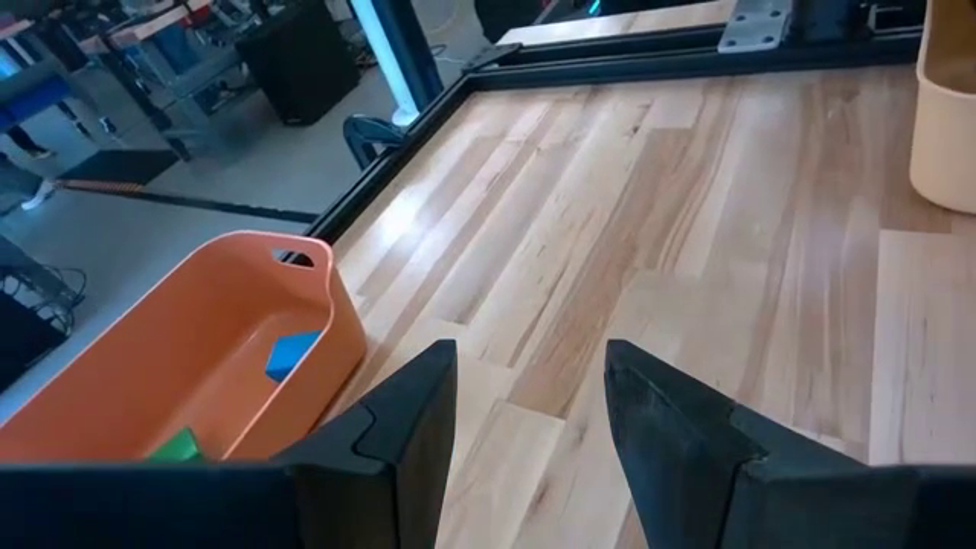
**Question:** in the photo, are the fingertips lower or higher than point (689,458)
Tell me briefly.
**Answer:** In the photo, the fingertips appear higher than point (689,458).

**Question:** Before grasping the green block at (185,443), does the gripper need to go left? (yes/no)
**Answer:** yes

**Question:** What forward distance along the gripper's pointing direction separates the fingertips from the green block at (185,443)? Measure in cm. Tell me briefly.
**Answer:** Approximately 15.6cm.

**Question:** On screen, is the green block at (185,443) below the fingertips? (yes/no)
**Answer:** Yes.

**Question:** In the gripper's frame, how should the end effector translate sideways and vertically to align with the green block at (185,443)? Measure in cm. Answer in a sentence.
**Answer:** You'd move 20.2cm to the left and 14.6cm down.

